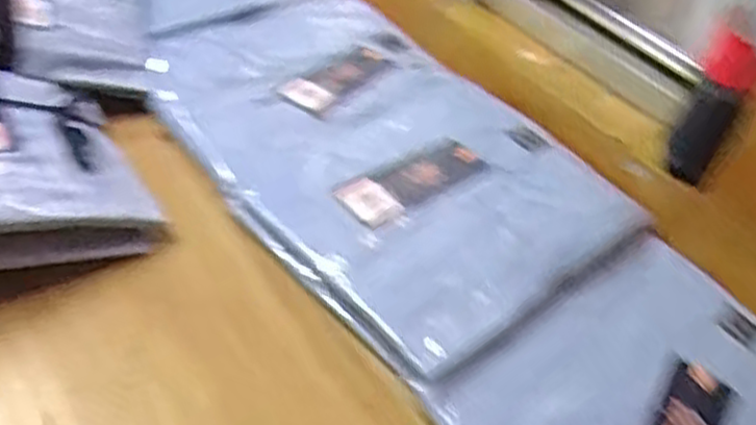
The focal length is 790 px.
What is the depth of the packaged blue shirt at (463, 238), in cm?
59.5
